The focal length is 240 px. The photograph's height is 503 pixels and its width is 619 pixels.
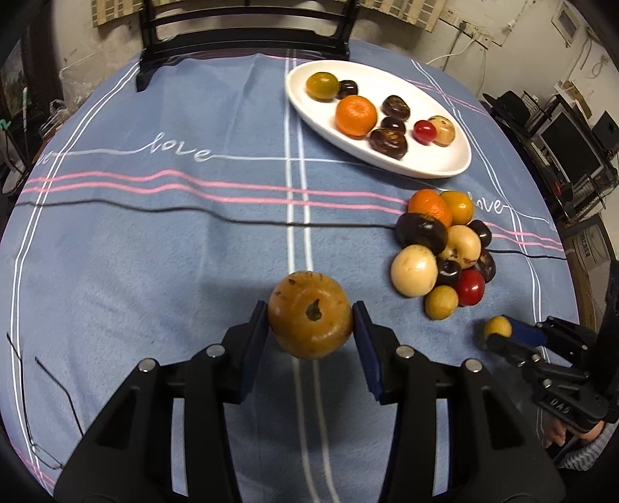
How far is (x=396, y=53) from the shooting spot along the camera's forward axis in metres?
0.427

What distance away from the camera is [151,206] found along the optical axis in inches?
6.40

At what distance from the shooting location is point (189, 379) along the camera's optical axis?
0.060 m

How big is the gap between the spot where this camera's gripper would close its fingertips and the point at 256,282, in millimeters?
48

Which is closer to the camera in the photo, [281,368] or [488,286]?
[281,368]

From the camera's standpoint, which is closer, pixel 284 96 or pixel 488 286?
pixel 488 286

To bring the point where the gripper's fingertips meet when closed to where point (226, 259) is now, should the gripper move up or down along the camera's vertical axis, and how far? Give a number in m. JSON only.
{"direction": "up", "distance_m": 0.025}

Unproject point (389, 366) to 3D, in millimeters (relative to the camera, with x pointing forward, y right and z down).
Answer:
(73, 29, 43)

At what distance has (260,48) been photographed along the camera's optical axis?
30.6cm

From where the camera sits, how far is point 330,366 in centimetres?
14.5

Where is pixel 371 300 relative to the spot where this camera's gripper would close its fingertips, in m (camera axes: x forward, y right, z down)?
(0.042, 0.047, 0.007)

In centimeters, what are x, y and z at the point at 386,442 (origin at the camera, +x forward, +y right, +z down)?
(11.9, 5.5, 14.0)

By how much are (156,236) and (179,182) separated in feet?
0.163

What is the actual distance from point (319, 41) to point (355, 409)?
50.0cm

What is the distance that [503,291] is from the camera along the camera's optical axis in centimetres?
19.7

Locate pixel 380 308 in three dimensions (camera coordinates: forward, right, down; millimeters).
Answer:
(171, 55, 48)

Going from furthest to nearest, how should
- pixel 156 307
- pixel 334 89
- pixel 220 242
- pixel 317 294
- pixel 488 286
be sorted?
pixel 334 89 → pixel 488 286 → pixel 220 242 → pixel 156 307 → pixel 317 294

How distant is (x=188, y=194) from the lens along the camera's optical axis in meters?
0.171

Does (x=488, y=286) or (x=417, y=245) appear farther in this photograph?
(x=488, y=286)

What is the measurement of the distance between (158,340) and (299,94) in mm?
284

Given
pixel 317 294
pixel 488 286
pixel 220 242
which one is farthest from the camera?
pixel 488 286

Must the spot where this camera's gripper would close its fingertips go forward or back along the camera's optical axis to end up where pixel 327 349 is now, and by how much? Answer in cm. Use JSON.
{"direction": "back", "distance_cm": 2.5}

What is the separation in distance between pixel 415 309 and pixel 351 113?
19.4 cm

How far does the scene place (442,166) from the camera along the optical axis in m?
0.247

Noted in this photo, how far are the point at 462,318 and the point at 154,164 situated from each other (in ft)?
1.042

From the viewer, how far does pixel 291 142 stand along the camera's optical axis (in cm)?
22.4

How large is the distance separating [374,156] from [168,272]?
18.9 centimetres
